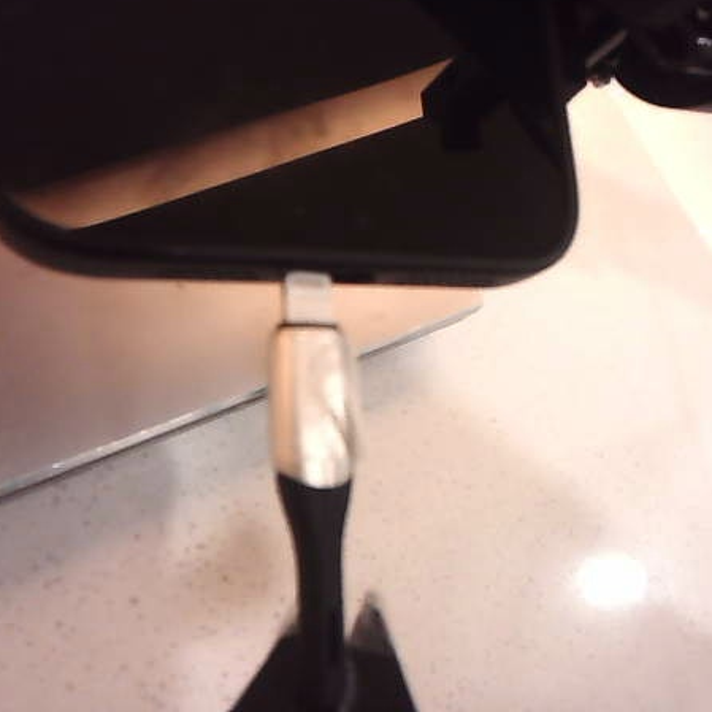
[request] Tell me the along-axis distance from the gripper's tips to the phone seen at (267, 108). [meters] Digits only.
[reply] 0.022
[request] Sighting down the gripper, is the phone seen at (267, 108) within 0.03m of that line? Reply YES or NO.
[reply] NO
